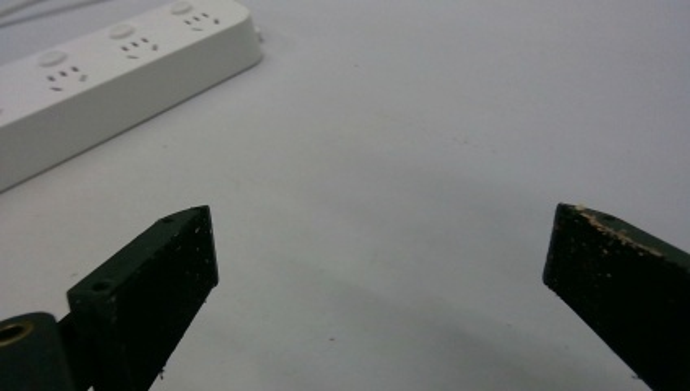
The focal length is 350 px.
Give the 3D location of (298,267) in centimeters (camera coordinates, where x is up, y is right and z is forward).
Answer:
(-2.9, -1.8, 14.1)

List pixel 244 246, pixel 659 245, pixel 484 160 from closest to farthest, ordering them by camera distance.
pixel 659 245 → pixel 244 246 → pixel 484 160

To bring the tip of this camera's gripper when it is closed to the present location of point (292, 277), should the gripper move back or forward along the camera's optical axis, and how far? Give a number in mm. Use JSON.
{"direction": "forward", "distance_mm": 26}

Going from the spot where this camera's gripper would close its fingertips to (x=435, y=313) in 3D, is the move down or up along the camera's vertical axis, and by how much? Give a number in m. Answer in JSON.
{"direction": "down", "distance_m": 0.033}

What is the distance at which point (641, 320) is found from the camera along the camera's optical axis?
6.8 centimetres

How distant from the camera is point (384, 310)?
0.419ft

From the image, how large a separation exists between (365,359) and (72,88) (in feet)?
0.645

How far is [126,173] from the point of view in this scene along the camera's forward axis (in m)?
0.183

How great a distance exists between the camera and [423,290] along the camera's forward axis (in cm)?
13.1

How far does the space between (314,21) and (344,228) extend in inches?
7.61

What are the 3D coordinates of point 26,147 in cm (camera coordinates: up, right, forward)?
(2.5, -16.0, 17.7)

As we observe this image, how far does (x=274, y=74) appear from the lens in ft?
0.758

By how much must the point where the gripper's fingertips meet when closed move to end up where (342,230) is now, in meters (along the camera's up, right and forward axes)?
(-0.006, -0.009, 0.038)

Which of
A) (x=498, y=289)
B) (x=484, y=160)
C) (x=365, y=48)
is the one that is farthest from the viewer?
(x=365, y=48)

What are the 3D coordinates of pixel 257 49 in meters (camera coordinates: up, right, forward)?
(0.097, -0.057, 0.233)

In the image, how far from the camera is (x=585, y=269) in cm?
7.7

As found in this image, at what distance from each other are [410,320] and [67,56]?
0.238 m

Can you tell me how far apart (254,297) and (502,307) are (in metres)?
0.091

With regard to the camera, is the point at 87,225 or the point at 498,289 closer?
the point at 498,289

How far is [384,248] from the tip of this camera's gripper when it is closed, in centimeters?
3.5

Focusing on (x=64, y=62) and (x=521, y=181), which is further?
(x=64, y=62)

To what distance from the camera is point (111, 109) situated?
7.61 inches

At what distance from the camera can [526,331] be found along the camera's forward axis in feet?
0.390

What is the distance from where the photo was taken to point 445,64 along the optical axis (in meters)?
0.223

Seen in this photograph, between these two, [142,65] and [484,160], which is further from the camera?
[142,65]

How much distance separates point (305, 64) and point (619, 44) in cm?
20.2

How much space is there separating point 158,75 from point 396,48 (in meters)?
0.150
